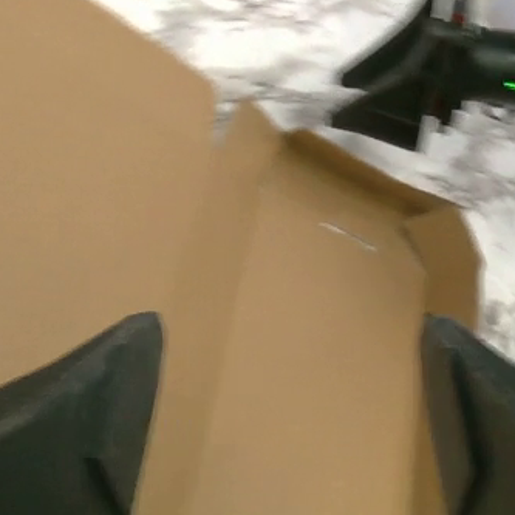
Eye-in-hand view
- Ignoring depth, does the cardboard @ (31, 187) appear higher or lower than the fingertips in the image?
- higher
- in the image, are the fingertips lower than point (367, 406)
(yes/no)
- no
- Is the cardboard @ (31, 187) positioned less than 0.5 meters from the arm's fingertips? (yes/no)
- yes
